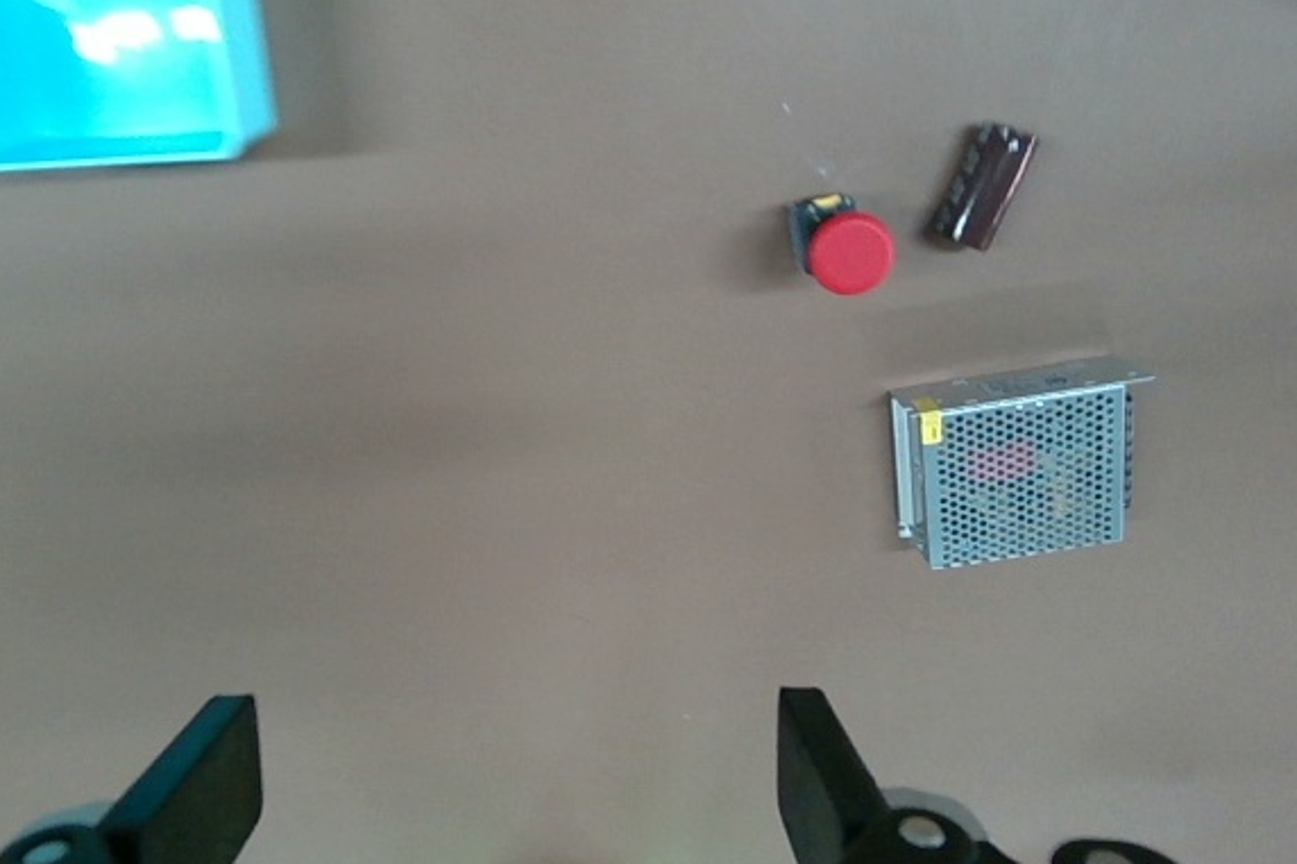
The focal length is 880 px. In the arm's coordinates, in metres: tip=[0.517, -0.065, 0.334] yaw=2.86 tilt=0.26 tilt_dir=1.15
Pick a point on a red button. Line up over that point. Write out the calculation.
Red button: at (851, 250)
Where the gripper would land: (581, 281)
Gap right in the picture: about 0.127 m
Gap up in the picture: about 0.030 m
Picture right, in the arm's axes = (cos(yaw), sin(yaw)) = (cos(2.86), sin(2.86)) = (-0.961, 0.278)
Picture up, in the arm's axes = (-sin(yaw), cos(yaw)) = (-0.278, -0.961)
Move = gap right * picture right + gap up * picture up = 0.127 * (-0.961, 0.278) + 0.030 * (-0.278, -0.961) = (-0.130, 0.006) m
New position = tip + move = (0.517, -0.065) + (-0.130, 0.006) = (0.387, -0.059) m
Distance to move = sqrt((-0.130)^2 + 0.006^2) = 0.130 m
Lined up before the move (within 0.02 m)? 0.130 >= 0.02, so no
